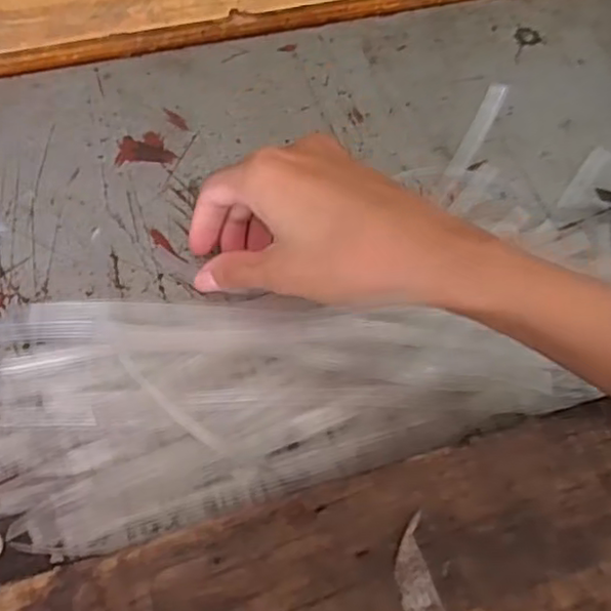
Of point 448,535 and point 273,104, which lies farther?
point 273,104

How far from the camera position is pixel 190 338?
0.30 meters

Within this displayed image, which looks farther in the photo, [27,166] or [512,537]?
[27,166]

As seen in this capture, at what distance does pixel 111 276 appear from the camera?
309 millimetres

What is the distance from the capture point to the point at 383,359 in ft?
1.00

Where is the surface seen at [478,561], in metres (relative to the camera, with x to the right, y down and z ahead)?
(0.055, 0.083, 0.238)

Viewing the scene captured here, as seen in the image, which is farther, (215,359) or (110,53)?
(110,53)

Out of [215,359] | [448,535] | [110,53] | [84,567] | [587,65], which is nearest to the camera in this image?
[84,567]

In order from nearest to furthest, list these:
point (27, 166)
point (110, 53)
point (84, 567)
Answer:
point (84, 567)
point (27, 166)
point (110, 53)

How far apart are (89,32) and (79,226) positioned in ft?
0.42

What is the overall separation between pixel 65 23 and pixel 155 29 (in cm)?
5.4

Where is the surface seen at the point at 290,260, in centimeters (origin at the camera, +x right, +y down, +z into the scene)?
(-0.6, -1.8, 25.3)

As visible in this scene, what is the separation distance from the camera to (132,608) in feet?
0.70

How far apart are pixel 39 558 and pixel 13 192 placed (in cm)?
17.5

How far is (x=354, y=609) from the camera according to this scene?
0.736 ft

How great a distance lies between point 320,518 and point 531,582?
72mm

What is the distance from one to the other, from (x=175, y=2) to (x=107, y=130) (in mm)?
101

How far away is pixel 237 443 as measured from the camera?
0.28 metres

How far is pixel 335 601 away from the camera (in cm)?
22.4

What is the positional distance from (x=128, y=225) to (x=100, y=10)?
0.15 metres

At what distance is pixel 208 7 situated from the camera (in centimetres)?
38.1

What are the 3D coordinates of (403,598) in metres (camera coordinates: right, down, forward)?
(0.030, 0.093, 0.230)

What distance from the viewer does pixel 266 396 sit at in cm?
28.9
